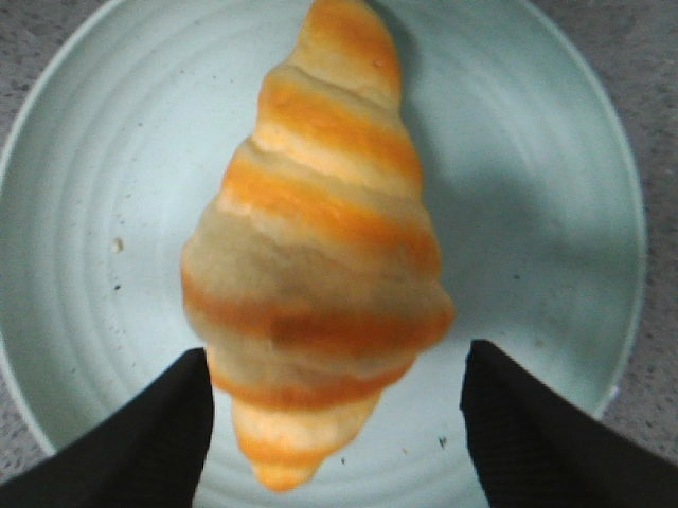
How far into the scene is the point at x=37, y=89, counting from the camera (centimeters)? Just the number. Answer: 14.8
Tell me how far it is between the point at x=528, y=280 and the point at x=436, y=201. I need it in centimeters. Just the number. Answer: 4.6
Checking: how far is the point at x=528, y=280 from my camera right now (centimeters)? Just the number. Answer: 19.7
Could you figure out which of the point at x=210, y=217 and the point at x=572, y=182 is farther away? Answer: point at x=572, y=182
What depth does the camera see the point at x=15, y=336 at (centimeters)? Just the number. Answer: 16.0
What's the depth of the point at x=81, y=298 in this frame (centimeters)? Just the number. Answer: 17.7
